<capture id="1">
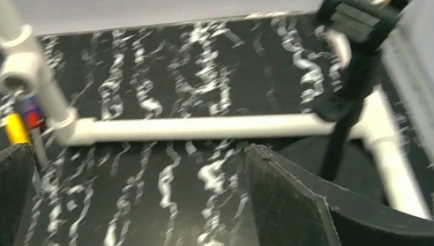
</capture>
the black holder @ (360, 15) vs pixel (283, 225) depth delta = 141 millimeters
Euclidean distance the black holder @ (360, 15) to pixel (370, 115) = 220 millimeters
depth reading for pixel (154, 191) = 433 millimeters
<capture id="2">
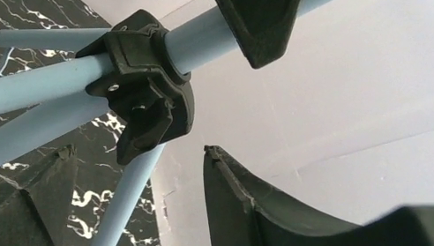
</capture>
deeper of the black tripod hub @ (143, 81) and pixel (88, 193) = Pixel (88, 193)
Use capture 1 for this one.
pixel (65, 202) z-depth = 426 millimeters
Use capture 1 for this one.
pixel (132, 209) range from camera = 420 millimeters
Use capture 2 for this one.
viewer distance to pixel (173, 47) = 153 millimeters
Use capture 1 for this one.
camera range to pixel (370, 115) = 451 millimeters
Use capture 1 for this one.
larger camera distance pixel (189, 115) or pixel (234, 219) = Pixel (189, 115)
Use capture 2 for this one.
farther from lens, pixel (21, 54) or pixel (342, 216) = Pixel (342, 216)
